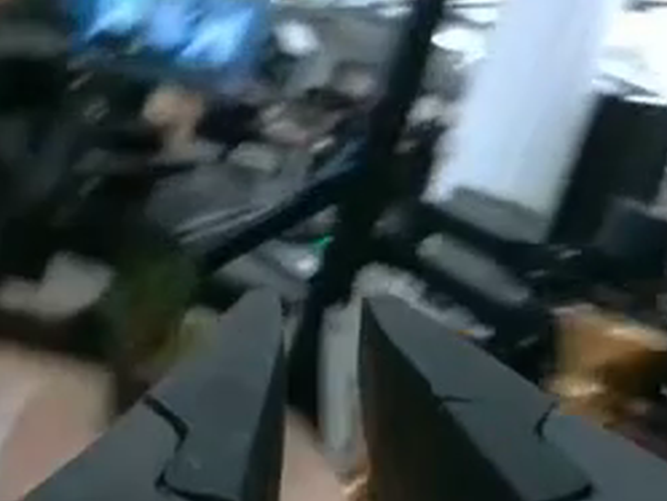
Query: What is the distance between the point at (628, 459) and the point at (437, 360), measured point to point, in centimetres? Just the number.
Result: 2.3
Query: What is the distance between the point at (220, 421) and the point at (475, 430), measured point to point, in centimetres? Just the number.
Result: 2.1
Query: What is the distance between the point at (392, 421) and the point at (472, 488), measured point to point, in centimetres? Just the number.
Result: 1.9
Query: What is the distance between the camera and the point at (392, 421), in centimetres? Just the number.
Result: 9.1
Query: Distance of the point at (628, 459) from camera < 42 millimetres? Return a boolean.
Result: False
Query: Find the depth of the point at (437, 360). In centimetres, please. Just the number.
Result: 8.8
